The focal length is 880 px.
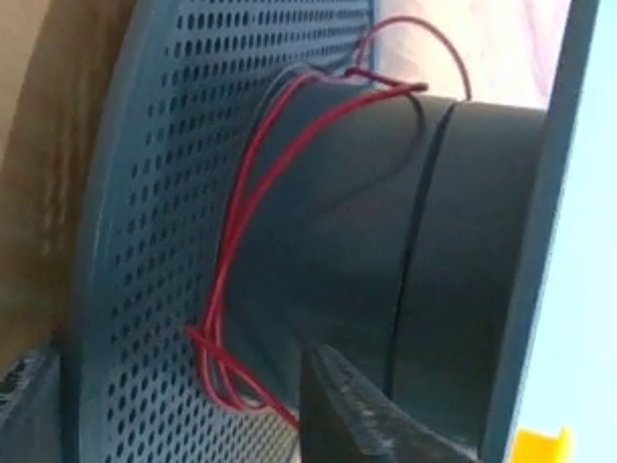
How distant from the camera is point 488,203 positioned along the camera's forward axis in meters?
0.181

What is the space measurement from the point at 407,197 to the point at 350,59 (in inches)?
3.33

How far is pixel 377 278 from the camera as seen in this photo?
18.3 centimetres

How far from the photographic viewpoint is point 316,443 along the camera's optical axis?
0.438 ft

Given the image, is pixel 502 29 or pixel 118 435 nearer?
pixel 118 435

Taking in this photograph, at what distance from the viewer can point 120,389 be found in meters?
0.165

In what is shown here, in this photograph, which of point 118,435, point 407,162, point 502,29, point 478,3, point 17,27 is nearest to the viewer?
point 17,27

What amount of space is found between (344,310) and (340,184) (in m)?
0.028

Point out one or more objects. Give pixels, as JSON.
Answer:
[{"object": "cables", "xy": [229, 239]}]

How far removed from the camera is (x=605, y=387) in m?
0.790

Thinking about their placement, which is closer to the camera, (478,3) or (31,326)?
(31,326)

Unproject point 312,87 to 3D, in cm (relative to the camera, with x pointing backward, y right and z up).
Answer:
(-21.2, 0.0, 3.4)

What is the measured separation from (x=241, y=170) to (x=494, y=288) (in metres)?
0.060

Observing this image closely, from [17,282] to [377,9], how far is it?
0.528ft

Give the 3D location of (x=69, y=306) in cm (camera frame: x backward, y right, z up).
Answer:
(-15.1, -4.2, -1.3)

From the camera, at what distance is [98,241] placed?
0.490 feet

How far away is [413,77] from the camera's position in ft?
1.157

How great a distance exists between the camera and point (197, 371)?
7.76 inches
